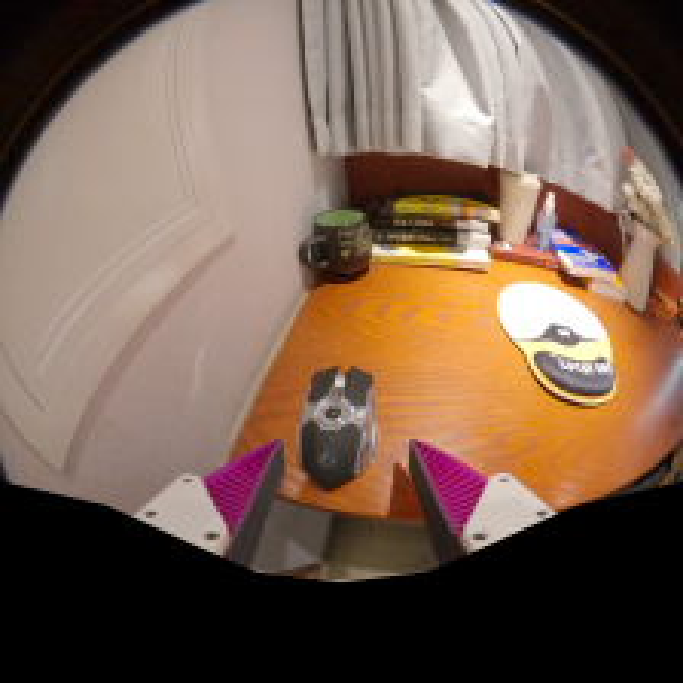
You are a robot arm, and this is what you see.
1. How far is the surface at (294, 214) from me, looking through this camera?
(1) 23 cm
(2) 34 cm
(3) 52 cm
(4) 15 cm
(2)
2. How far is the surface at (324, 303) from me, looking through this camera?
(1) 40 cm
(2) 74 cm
(1)
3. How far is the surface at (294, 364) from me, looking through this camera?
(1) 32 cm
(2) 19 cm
(1)
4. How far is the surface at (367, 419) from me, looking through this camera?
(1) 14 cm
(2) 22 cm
(2)
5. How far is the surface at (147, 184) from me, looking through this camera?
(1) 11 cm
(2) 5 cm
(1)
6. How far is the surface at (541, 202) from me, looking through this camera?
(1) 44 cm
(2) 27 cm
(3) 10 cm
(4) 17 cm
(1)
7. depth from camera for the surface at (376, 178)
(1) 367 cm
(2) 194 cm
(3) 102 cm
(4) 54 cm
(4)
